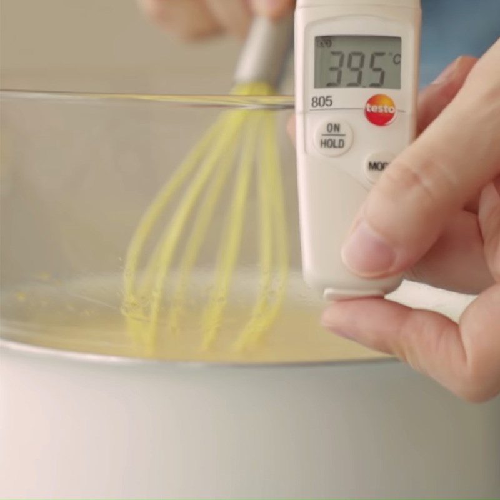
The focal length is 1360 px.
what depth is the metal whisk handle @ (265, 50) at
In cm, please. approx. 46.5 cm
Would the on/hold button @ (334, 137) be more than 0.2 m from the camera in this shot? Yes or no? yes
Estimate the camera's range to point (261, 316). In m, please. approx. 0.458 m
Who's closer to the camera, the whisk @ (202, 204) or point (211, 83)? the whisk @ (202, 204)
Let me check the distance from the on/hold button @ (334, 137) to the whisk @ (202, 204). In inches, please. approx. 3.1 in
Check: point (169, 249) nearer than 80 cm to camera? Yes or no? yes
